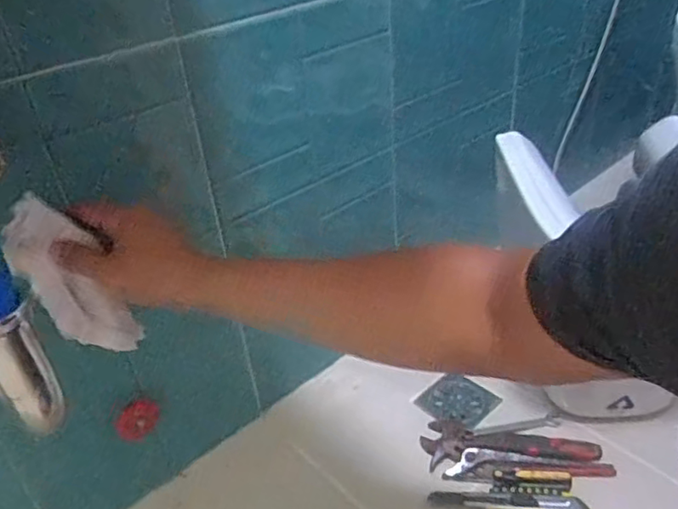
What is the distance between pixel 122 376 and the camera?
762mm

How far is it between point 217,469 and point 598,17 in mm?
1152

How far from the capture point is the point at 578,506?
2.413 ft

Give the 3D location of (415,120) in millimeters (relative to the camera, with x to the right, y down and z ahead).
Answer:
(124, -218, 954)

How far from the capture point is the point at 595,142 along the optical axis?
154.6cm

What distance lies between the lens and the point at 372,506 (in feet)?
2.522

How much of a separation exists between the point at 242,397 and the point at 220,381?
42 millimetres

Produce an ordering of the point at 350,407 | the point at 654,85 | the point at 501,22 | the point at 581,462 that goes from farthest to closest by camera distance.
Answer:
the point at 654,85
the point at 501,22
the point at 350,407
the point at 581,462

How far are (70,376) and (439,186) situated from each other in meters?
0.642

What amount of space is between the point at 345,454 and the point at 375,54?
578 millimetres

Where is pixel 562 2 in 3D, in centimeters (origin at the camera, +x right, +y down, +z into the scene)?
(45.5, -51.1, 119.6)

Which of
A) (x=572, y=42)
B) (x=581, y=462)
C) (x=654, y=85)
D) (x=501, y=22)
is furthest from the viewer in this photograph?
(x=654, y=85)

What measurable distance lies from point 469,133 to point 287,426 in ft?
1.839

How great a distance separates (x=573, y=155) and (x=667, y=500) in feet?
3.380

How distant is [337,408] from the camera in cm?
88.1

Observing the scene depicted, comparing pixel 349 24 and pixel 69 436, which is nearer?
pixel 69 436

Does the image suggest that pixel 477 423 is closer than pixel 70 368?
No

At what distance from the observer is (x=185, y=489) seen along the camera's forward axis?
797 millimetres

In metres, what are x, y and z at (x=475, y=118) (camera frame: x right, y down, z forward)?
(0.230, -0.229, 0.992)

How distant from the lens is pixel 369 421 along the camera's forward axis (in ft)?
2.853

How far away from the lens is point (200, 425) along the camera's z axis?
0.828 m

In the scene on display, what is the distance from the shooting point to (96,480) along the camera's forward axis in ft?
2.454

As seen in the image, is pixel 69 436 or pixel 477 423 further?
pixel 477 423
